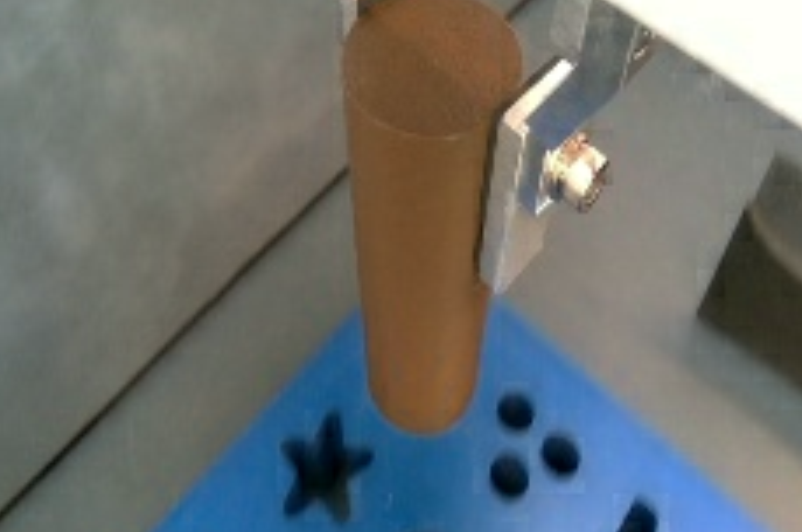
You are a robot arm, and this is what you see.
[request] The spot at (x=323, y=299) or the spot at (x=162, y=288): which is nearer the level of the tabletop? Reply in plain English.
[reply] The spot at (x=323, y=299) is lower.
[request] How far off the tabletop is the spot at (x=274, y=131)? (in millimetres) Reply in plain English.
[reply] It's 41 mm up.
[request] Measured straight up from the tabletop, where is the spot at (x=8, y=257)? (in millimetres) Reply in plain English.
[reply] Its height is 70 mm.
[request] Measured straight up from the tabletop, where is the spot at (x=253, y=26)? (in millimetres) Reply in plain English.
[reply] It's 83 mm up.
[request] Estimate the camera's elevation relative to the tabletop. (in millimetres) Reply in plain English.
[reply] The camera is at 290 mm.
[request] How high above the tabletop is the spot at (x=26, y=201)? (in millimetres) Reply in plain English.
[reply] Its height is 81 mm.
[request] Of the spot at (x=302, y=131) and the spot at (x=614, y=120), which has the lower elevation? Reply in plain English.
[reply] It's the spot at (x=614, y=120).
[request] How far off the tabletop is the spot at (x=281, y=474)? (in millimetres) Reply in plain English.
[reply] It's 49 mm up.
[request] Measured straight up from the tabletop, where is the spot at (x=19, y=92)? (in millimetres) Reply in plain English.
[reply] It's 112 mm up.
